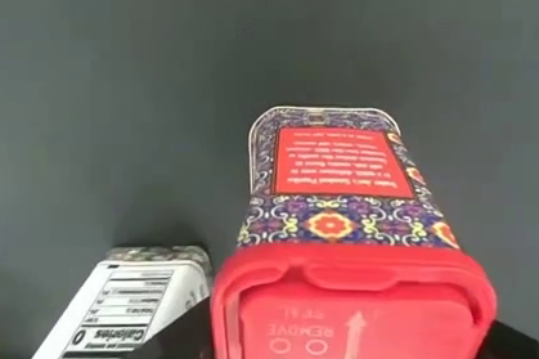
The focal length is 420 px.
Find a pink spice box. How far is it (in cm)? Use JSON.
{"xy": [337, 257], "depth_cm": 6.3}
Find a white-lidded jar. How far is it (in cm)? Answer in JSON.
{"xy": [122, 322], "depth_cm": 12.6}
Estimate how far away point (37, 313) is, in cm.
18.5
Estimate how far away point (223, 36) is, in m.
0.12
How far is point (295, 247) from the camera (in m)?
0.07
